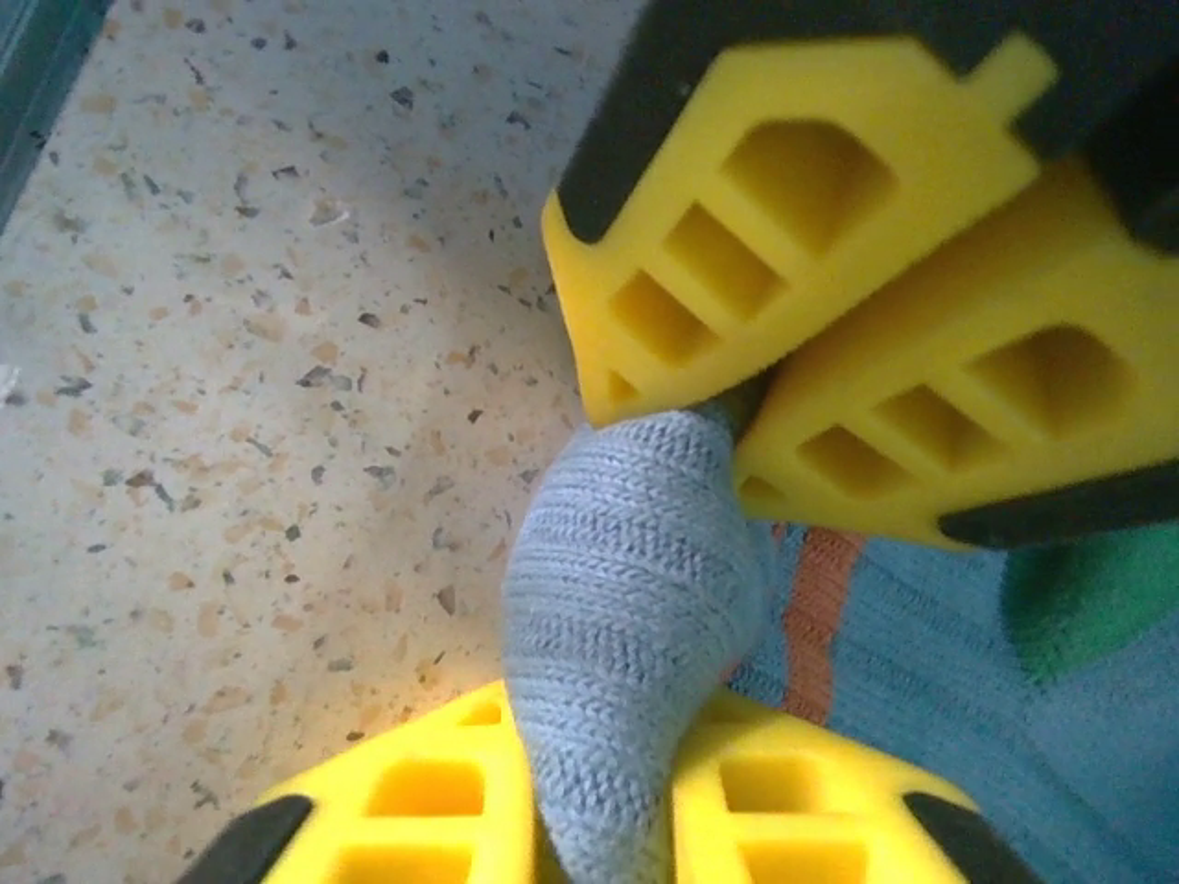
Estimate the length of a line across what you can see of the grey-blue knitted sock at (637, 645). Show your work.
True size: about 2.6 cm
Edge pixels: (505, 645), (750, 645)
Apparent size = 750 - 505 = 245 px
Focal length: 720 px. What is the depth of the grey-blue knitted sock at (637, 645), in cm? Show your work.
Distance from the camera = focal length * true size / apparent size = 720 * 2.6 / 245 = 7.6 cm
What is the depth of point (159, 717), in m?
0.08
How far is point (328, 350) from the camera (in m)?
0.10
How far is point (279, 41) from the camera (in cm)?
9.9
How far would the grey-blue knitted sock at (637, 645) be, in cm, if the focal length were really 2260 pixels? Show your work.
Distance from the camera = focal length * true size / apparent size = 2260 * 2.6 / 245 = 24.0 cm
